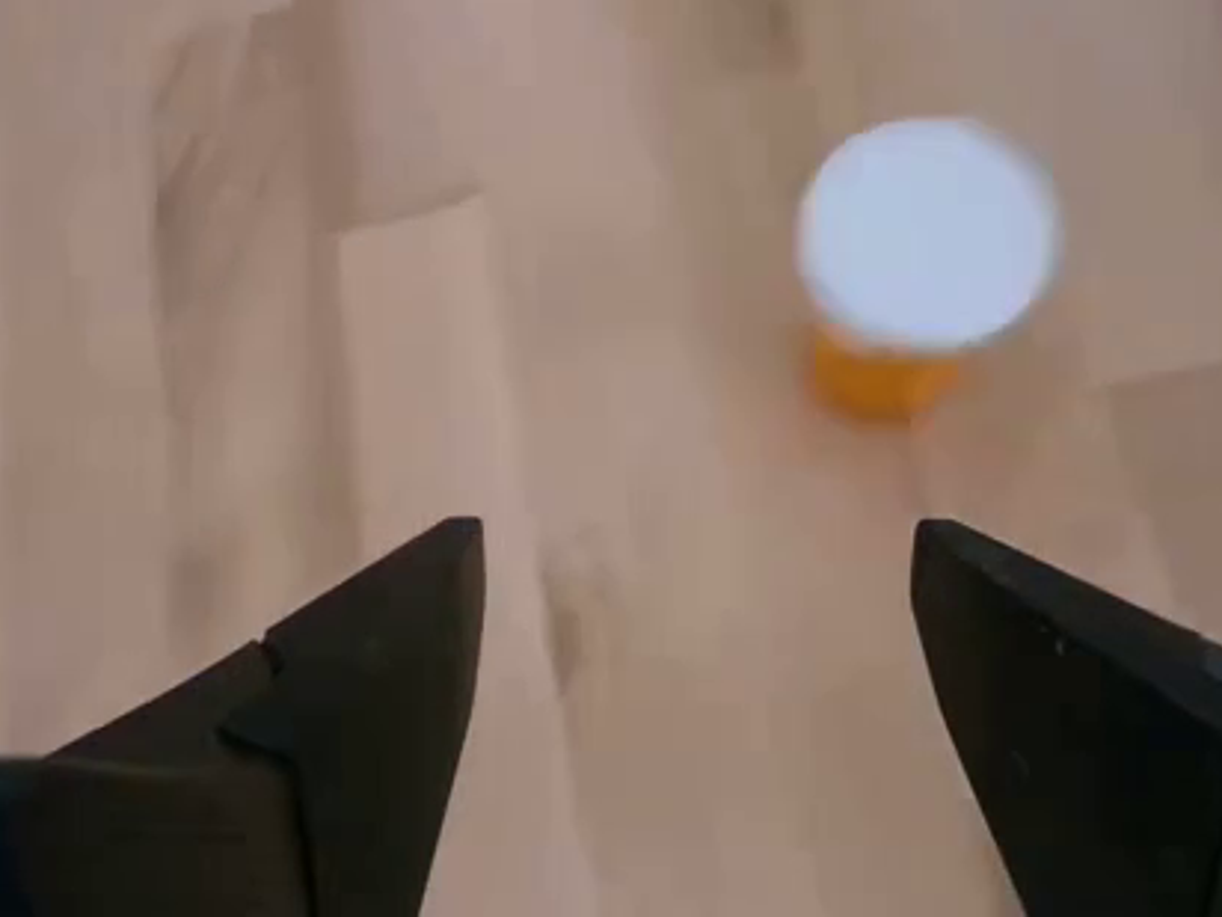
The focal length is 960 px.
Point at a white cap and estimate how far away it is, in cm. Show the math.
Pixel: (932, 218)
Edge pixels: (799, 235), (1060, 235)
Size in the image = 1060 - 799 = 261 px
Real size ≈ 4.6 cm
Distance from the camera = focal length * real size / size in the image = 960 * 4.6 / 261 = 16.9 cm
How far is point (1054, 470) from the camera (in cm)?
22.4
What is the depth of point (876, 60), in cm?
25.9
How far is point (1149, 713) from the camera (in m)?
0.067
